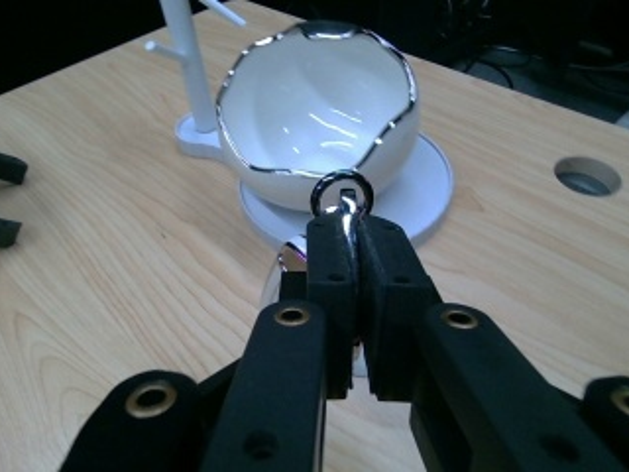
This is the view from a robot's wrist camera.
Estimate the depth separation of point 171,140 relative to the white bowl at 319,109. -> 7.2 centimeters
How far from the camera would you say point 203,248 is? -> 31.5 centimeters
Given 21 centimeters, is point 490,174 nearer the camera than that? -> nope
